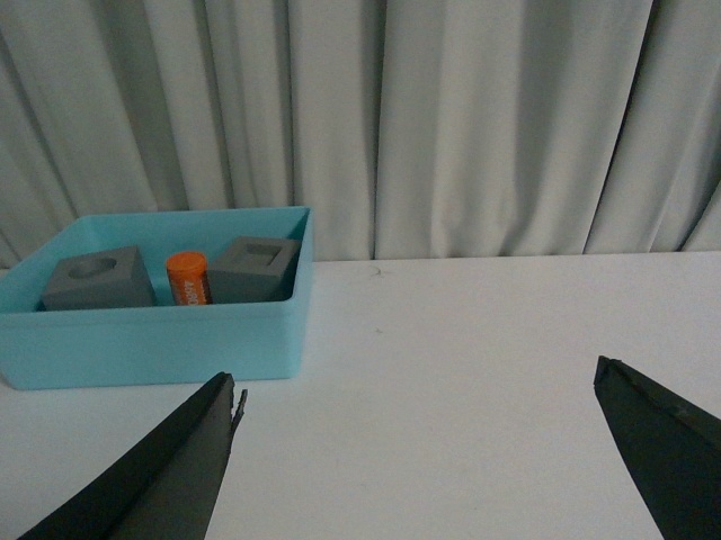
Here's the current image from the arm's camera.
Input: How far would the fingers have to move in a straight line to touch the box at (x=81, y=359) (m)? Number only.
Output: 0.450
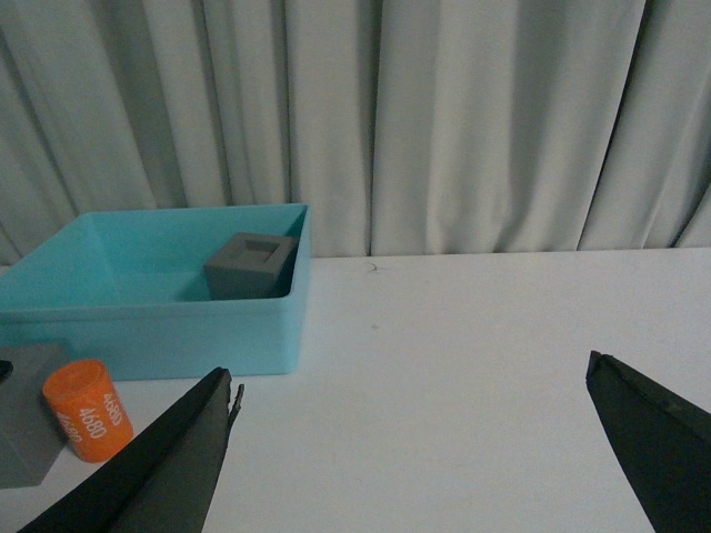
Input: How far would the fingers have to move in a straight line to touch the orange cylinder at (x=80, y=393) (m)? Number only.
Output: 0.344
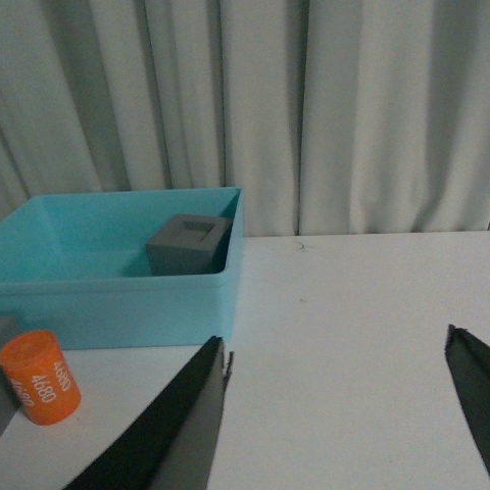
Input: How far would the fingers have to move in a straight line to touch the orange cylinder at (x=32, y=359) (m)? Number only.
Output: 0.347
